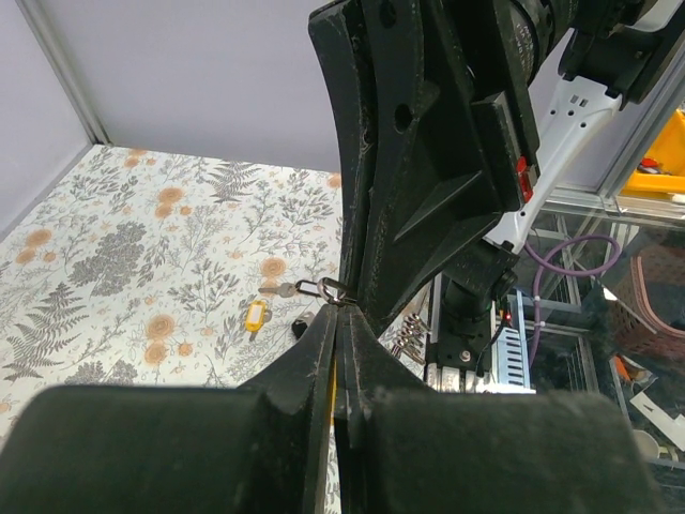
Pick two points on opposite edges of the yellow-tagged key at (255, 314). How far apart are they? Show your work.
True span ≈ 4.7 cm
Edges: (252, 332), (259, 300)
Span in pixels = √((259 - 252)² + (332 - 300)²) = 33 px
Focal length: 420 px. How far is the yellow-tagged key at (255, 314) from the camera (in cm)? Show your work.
Depth = focal length × true span / span in pixels = 420 × 4.7 / 33 = 59.8 cm
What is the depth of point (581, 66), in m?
0.43
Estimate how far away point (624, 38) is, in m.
0.41
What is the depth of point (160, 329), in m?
0.58
